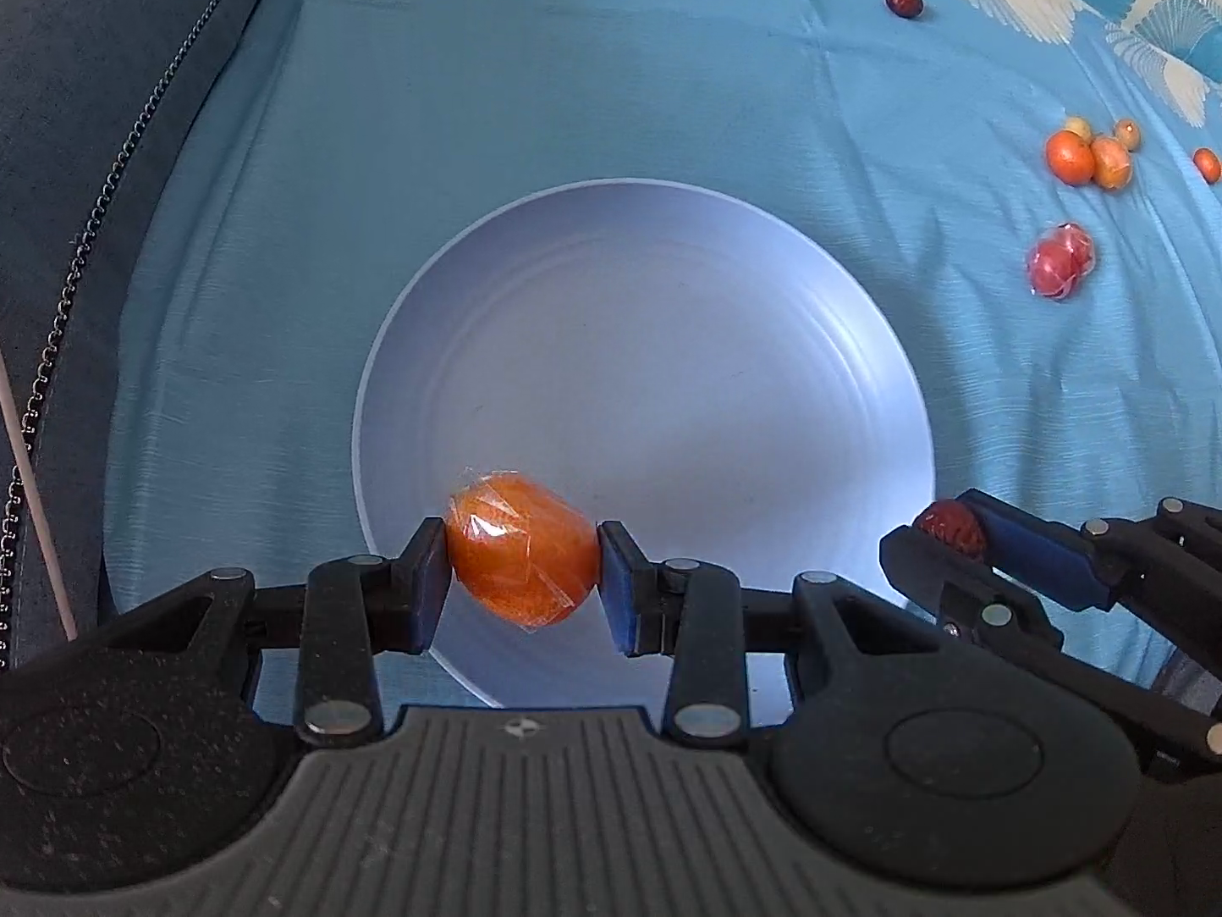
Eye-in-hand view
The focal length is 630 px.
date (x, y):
(952,526)
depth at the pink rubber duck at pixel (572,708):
Pink rubber duck not found
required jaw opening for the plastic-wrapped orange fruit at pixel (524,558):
0.04 m
